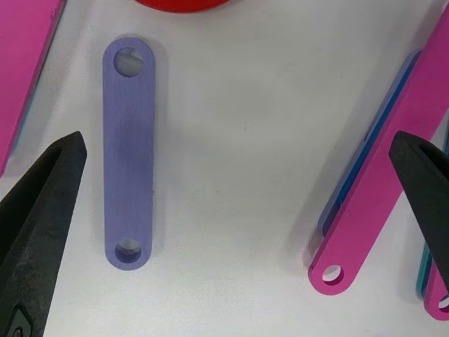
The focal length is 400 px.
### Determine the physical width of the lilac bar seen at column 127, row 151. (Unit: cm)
1.8

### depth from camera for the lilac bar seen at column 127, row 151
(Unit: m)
0.143

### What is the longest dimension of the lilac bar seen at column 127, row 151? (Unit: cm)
8.7

